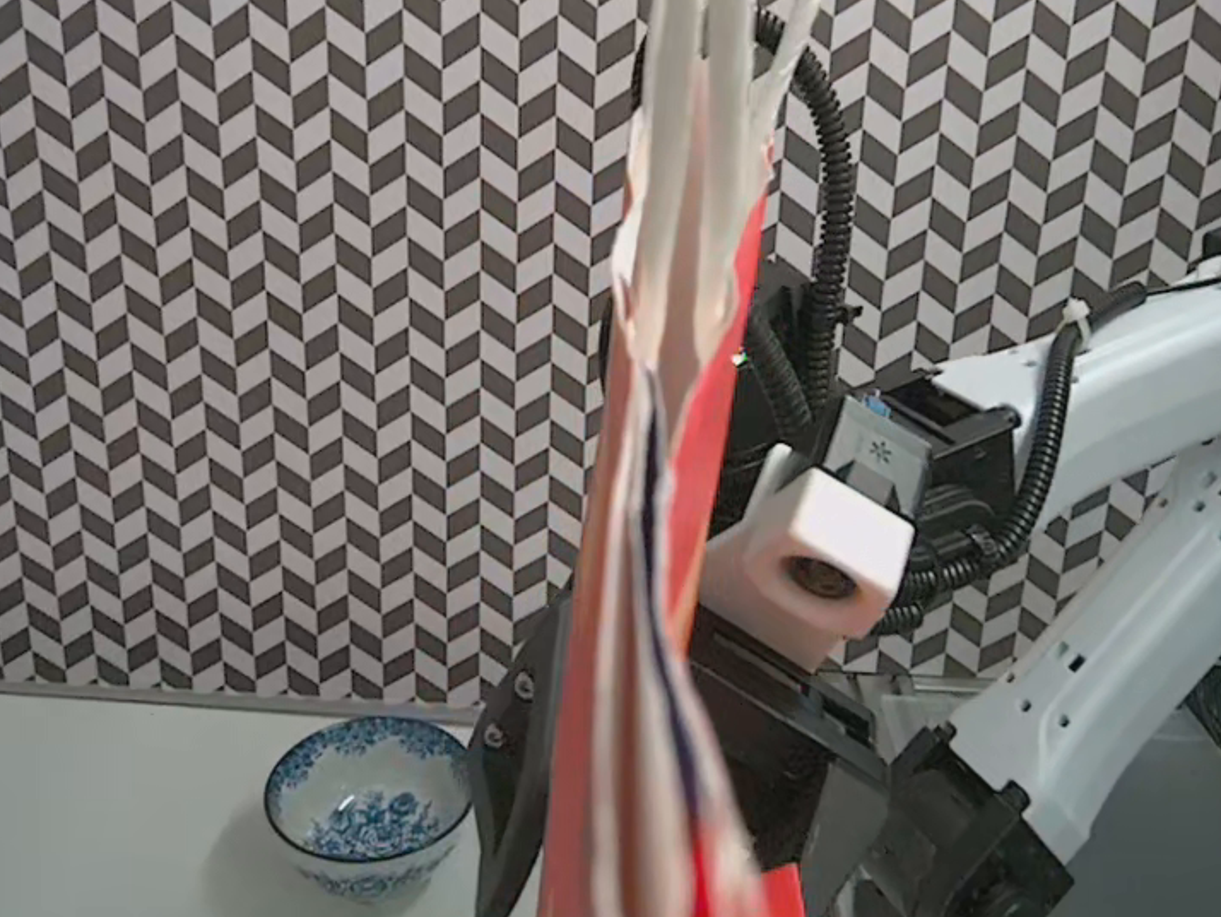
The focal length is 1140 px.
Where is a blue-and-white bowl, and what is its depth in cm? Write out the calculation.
Pixel: (363, 789)
Endpoints: (356, 717), (378, 901)
Apparent size = sqrt((378 - 356)^2 + (901 - 717)^2) = 185 px
Actual size: about 10.9 cm
Depth = focal length * actual size / apparent size = 1140 * 10.9 / 185 = 67.2 cm
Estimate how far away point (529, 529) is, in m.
0.840
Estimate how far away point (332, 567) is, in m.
0.858
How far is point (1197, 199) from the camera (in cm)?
74.9
